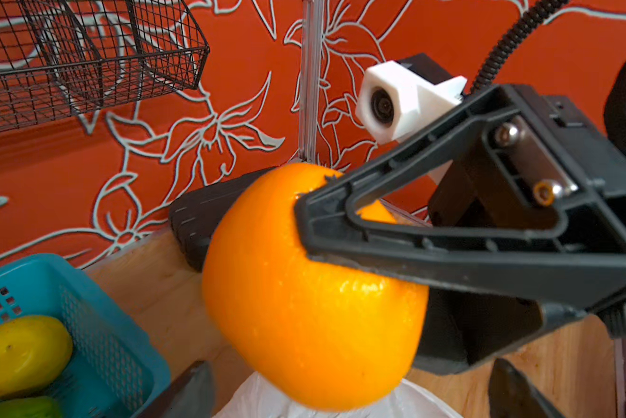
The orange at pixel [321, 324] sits 2.0cm from the gripper's fingertips.
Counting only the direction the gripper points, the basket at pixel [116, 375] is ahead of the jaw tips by 16.7cm.
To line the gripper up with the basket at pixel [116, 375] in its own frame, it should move 24.9cm left and 23.0cm down.
